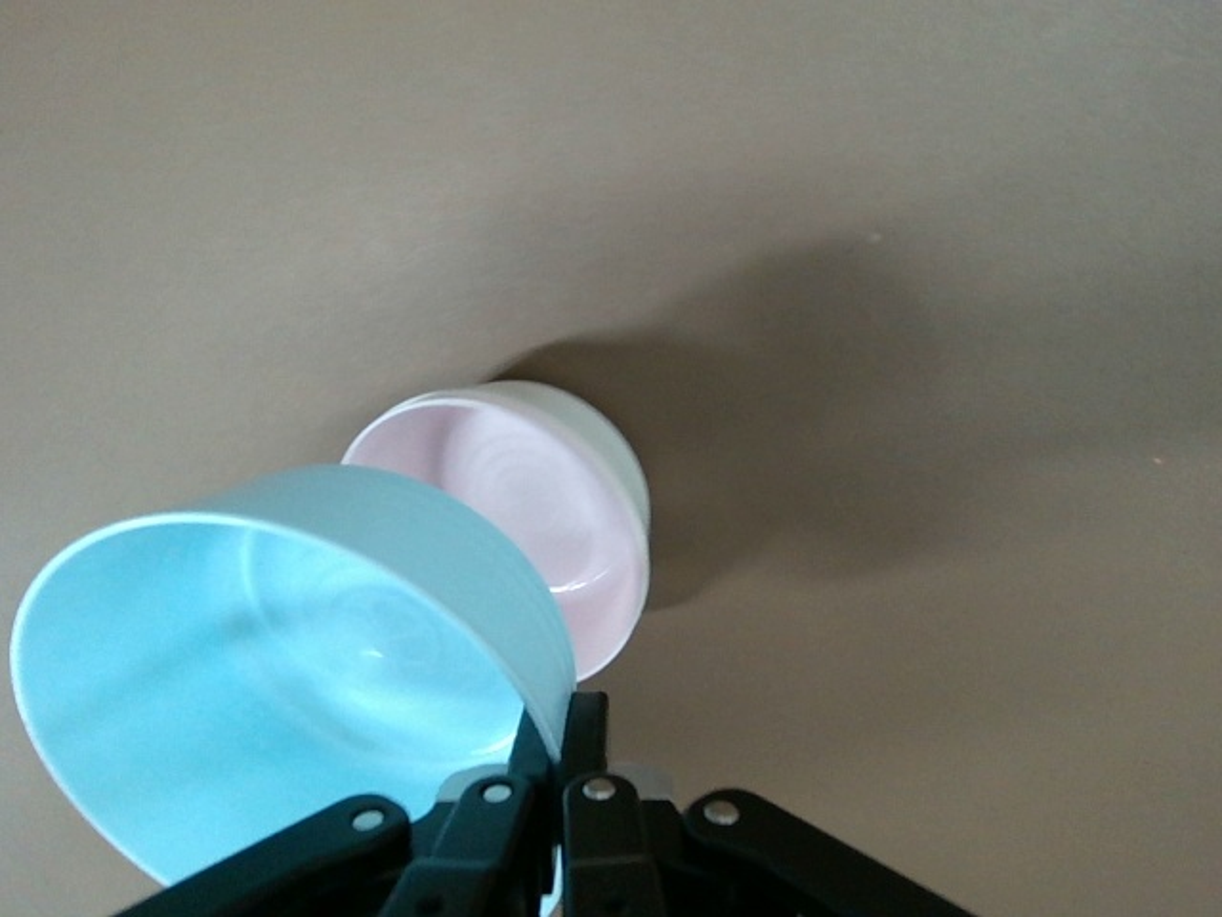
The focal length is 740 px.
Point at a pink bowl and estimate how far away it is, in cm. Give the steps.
Location: (554, 507)
Endpoints: (424, 394), (647, 598)
Size in pixels = sqrt((647 - 424)^2 + (598 - 394)^2) = 302 px
Real size: about 10.2 cm
Depth = focal length * real size / size in pixels = 740 * 10.2 / 302 = 25.0 cm
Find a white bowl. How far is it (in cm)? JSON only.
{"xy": [621, 469], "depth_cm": 26.2}
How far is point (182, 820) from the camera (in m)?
0.163
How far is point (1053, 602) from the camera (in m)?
0.265
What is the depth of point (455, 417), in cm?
26.1
